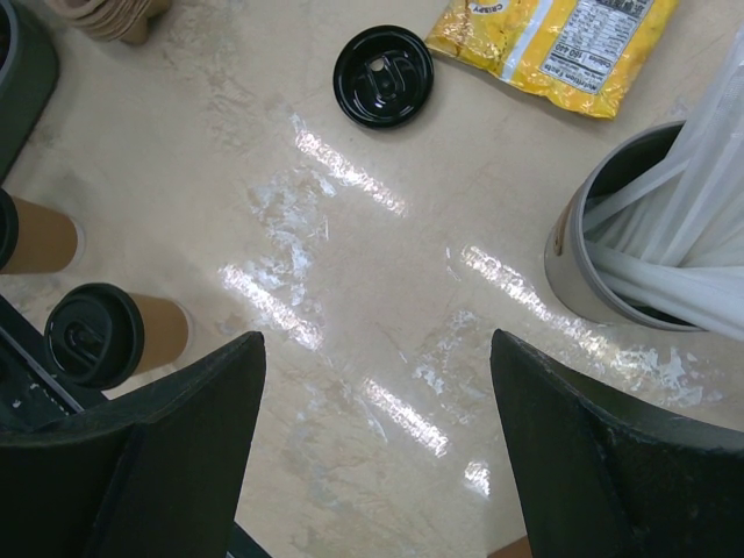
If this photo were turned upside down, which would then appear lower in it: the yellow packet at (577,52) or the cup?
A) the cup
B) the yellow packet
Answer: B
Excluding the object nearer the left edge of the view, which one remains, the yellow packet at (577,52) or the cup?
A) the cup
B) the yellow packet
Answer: B
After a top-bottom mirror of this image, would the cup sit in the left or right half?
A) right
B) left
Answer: B
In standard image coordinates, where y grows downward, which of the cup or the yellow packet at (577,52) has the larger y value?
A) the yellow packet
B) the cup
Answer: B
